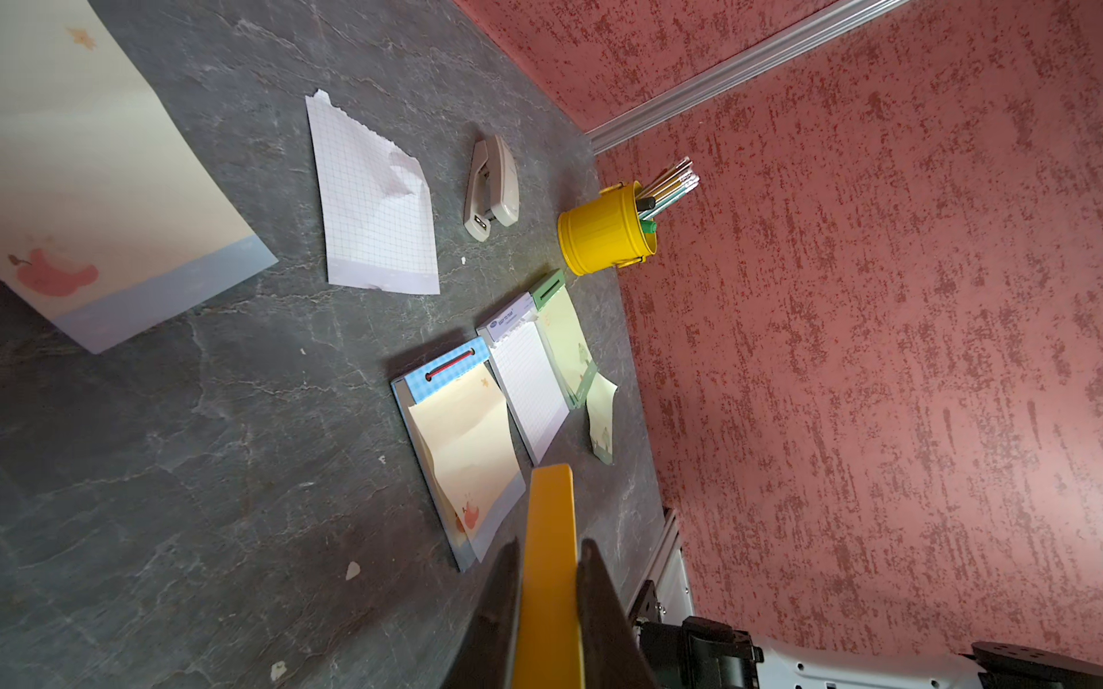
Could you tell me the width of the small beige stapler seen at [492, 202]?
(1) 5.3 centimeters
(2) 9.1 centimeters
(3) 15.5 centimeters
1
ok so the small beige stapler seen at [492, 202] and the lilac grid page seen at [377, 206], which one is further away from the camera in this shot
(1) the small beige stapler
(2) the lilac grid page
1
